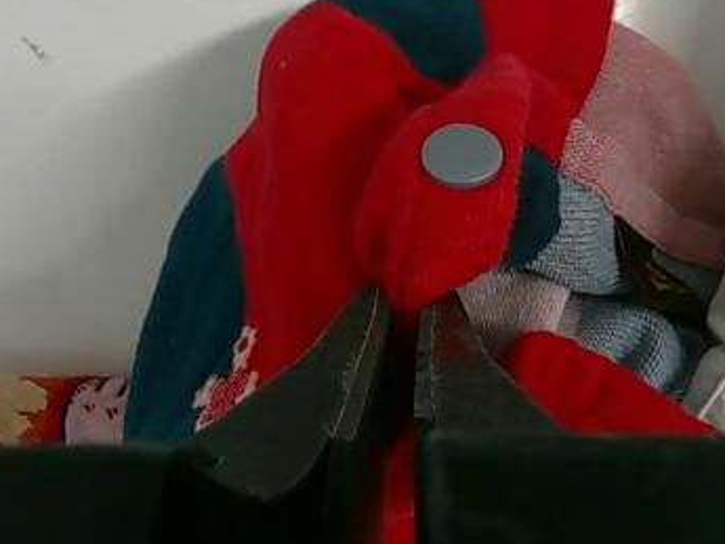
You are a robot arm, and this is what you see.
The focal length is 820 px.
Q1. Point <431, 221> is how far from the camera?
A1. approximately 13.4 centimeters

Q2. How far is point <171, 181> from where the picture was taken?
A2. approximately 30.0 centimeters

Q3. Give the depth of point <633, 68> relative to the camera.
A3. approximately 29.8 centimeters

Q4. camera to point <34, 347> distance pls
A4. approximately 30.1 centimeters

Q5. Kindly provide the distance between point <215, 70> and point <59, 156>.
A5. approximately 6.2 centimeters

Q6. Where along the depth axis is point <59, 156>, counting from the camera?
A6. approximately 29.3 centimeters

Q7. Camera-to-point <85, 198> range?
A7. approximately 29.7 centimeters

